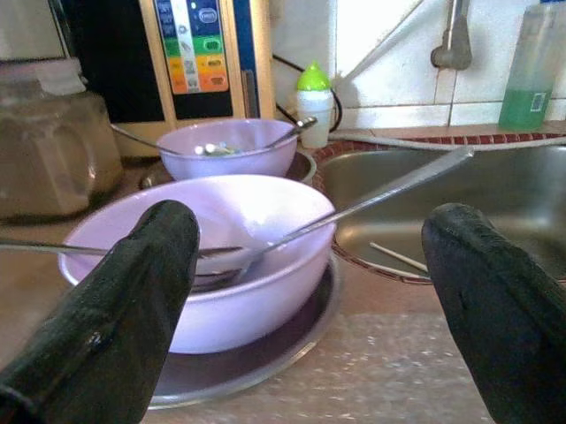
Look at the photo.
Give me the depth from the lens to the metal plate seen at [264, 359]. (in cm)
18.0

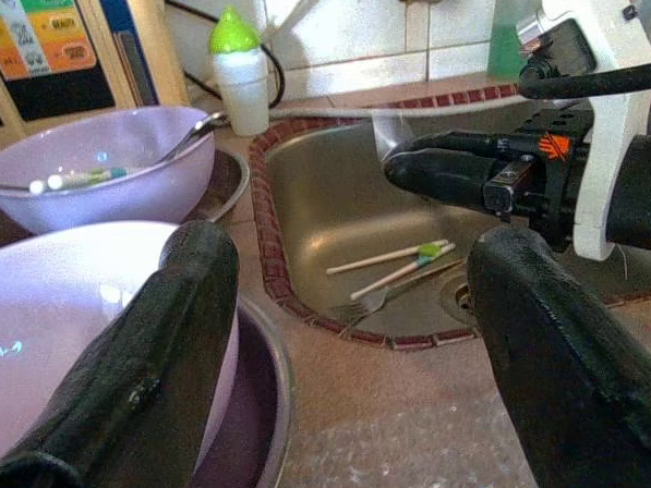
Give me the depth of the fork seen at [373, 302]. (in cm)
45.8

